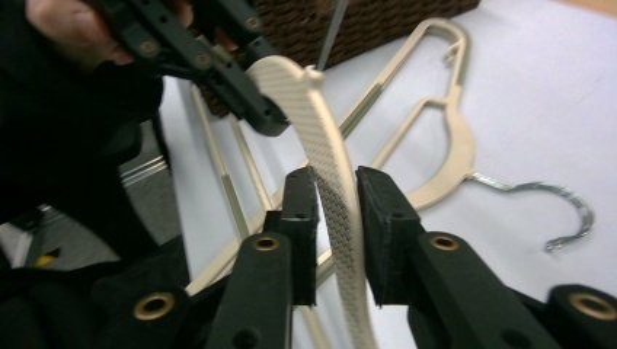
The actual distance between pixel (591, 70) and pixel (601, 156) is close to 11.2 cm.
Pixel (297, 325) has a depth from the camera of 20.9 cm.
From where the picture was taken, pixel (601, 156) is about 24.0 cm away.
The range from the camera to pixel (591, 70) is 29.8 cm.
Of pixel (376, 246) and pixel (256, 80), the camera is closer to pixel (376, 246).
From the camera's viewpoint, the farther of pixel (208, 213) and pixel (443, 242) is pixel (208, 213).
